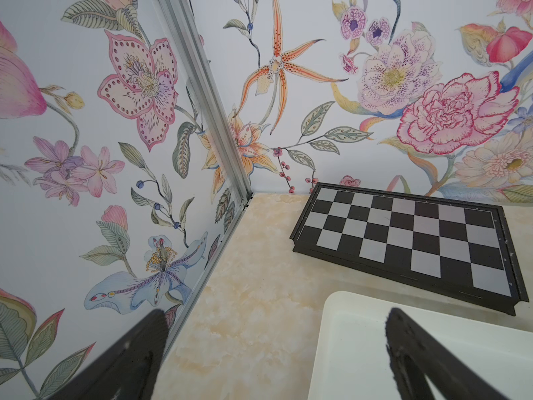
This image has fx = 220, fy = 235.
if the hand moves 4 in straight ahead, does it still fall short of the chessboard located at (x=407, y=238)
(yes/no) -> Yes
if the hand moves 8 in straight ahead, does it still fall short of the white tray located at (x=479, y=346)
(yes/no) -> No
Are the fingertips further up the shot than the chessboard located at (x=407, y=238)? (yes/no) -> No
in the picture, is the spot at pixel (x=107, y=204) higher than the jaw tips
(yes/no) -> Yes
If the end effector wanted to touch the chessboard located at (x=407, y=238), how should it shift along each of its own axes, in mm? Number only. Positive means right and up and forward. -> 207, -131, 227
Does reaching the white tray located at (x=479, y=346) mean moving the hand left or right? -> right
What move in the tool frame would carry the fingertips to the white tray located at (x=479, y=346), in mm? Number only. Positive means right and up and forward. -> 245, -187, 102
